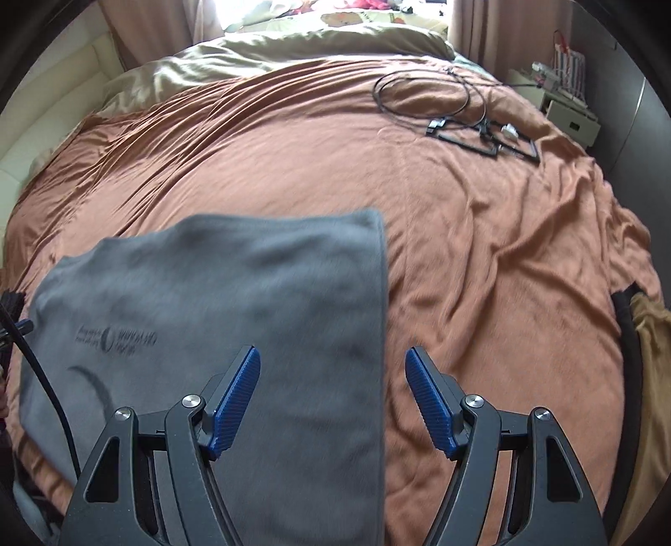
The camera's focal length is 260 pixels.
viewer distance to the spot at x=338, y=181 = 28 cm.
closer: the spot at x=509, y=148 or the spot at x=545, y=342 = The spot at x=545, y=342.
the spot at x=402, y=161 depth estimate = 28 cm.
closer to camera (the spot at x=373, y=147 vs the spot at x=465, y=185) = The spot at x=465, y=185.
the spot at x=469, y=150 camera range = 29 cm.
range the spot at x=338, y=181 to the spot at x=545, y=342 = 26 cm.
